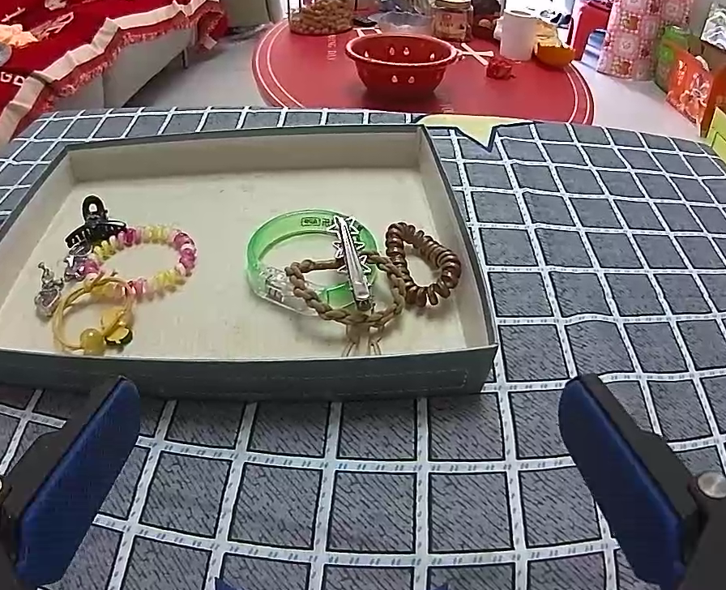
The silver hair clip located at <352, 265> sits 25.3 cm from the camera.
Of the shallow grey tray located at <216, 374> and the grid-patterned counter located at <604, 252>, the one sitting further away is the grid-patterned counter.
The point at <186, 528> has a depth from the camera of 18.0 cm.
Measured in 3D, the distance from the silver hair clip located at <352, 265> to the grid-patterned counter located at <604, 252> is 17.6 cm.
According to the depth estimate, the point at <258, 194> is 34.1 cm from the camera.
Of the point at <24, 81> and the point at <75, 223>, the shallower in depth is the point at <75, 223>.
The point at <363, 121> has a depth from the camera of 43.6 cm.
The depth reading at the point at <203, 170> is 35.9 cm.
